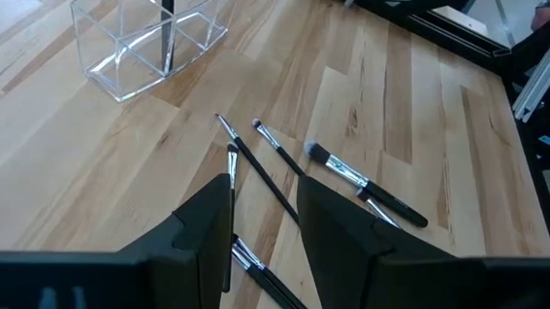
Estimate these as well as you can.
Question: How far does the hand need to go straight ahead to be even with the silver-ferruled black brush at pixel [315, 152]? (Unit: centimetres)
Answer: 20.4

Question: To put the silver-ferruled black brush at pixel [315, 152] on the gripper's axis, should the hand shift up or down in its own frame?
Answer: down

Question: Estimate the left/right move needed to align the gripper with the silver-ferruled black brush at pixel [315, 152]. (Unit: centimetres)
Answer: right by 6.5

